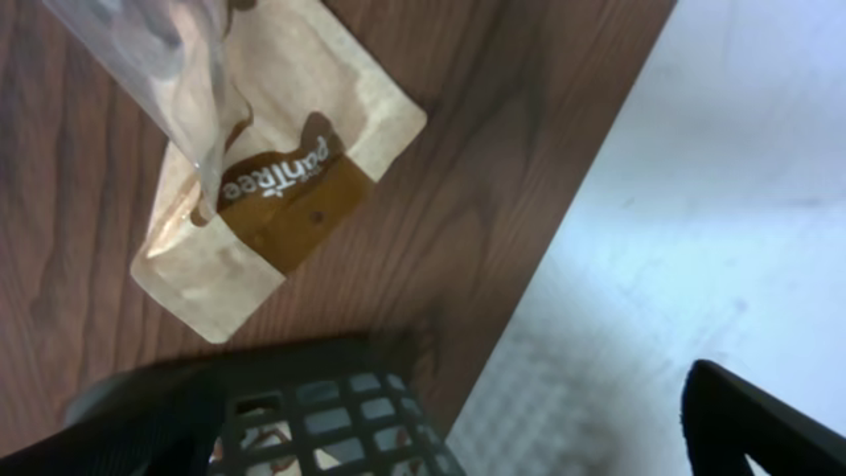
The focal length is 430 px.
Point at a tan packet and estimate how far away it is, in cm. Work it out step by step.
Position in the image: (324, 130)
Edges: (132, 274), (356, 41)
Apparent span = √((356 - 132)² + (274 - 41)²) = 323 px
Real span ≈ 14.1 cm
Depth = focal length · real span / apparent span = 430 · 14.1 / 323 = 18.8 cm
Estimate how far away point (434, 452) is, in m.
0.26
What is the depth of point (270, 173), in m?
0.19
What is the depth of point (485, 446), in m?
0.47
